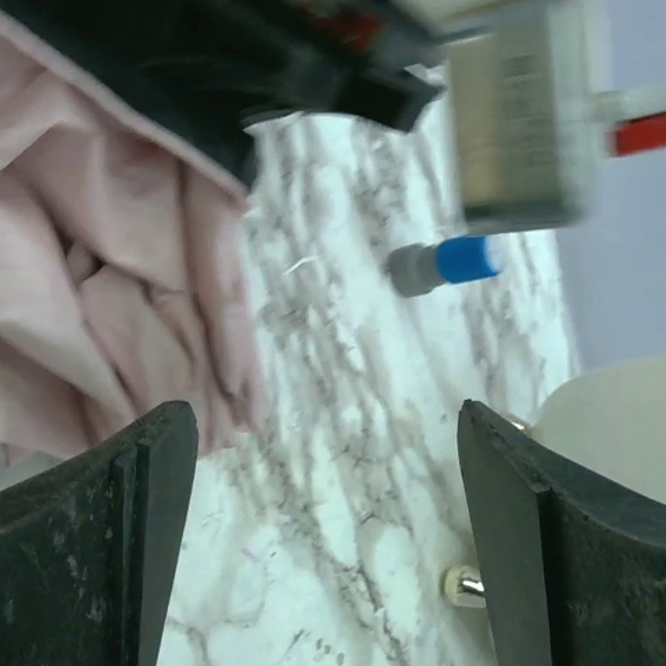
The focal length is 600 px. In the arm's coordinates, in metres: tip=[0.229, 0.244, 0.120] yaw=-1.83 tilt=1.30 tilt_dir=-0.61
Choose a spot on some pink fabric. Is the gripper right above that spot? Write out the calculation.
Pink fabric: pixel (2, 287)
Spot straight below the gripper: (97, 438)
Gap right in the picture ≈ -0.063 m
Gap up in the picture ≈ 0.026 m
Picture right, in the arm's axes = (cos(yaw), sin(yaw)) = (cos(-1.83), sin(-1.83)) = (-0.256, -0.967)
Picture up, in the arm's axes = (-sin(yaw), cos(yaw)) = (0.967, -0.256)
Move = gap right × picture right + gap up × picture up = -0.063 × (-0.256, -0.967) + 0.026 × (0.967, -0.256) = (0.041, 0.054) m
New position = tip + move = (0.229, 0.244) + (0.041, 0.054) = (0.270, 0.298) m
Length of the move = √(0.041² + 0.054²) = 0.068 m
Lined up (within 0.02 m)? 0.068 ≥ 0.02, so no
